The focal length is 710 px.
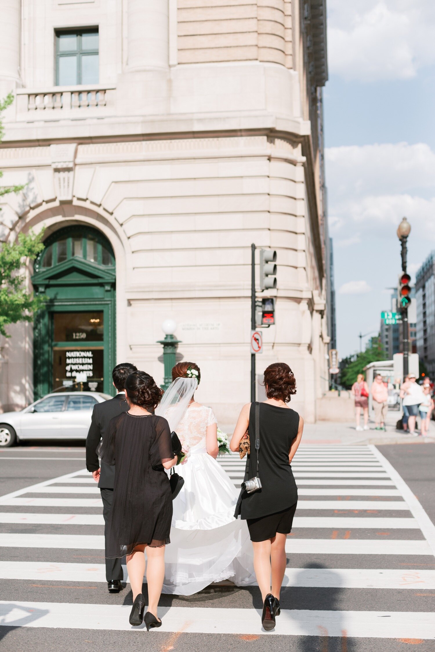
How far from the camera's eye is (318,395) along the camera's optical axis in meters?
27.2

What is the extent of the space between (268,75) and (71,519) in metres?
18.2

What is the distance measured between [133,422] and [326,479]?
773 cm

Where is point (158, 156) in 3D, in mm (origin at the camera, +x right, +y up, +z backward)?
(-1924, 5522, -23266)

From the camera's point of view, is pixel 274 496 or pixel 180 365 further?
pixel 180 365

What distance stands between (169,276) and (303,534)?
15.7m

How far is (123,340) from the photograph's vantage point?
23500 mm

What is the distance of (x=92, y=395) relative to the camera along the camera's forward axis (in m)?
17.9

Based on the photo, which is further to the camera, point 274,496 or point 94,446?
point 94,446

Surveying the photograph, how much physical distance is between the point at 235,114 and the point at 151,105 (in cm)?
283

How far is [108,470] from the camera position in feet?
18.8

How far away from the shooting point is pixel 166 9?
23.8m

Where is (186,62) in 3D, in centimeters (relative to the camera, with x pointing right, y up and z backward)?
(-103, 875, -2367)

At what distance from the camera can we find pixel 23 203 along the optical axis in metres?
23.9

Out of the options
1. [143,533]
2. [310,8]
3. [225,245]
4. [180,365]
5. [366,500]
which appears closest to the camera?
[143,533]

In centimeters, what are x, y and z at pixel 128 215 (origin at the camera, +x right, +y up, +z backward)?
(-291, 361, -2330)

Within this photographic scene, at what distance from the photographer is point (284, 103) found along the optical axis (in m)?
23.5

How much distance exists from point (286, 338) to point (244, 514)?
59.3ft

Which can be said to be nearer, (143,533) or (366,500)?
(143,533)

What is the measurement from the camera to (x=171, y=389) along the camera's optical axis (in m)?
5.73

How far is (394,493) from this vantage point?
10.6 metres

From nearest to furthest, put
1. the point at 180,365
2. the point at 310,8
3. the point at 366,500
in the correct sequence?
the point at 180,365
the point at 366,500
the point at 310,8

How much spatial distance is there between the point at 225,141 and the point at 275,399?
19127 mm
